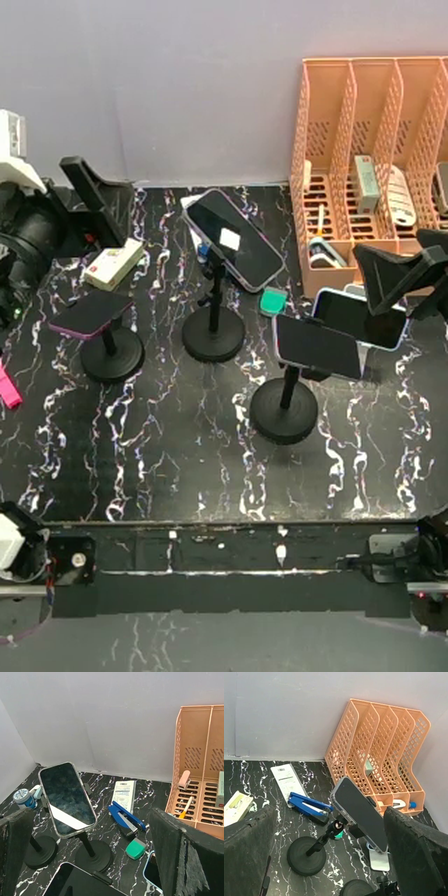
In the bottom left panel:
A gripper closing on the teal block located at (135, 848) needs an opening of about 6 cm.
